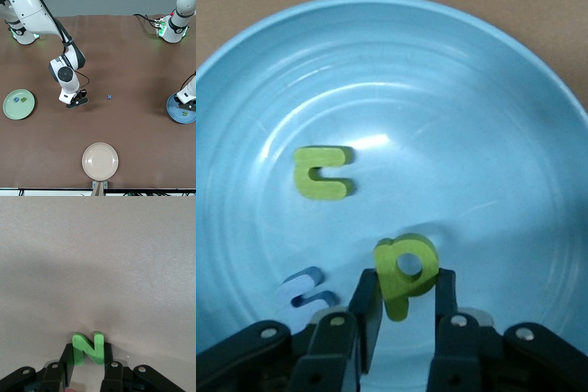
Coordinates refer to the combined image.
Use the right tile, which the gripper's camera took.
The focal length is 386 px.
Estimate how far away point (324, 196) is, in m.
0.17
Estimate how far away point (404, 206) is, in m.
0.17
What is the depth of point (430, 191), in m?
0.17
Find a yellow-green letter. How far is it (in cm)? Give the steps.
Position in the image: (303, 175)
Opposite edges: (324, 146), (324, 200)
Size in the image = 200 - 146 = 54 px
True size ~ 2.4 cm
Distance = focal length * true size / size in the image = 386 * 2.4 / 54 = 17.2 cm
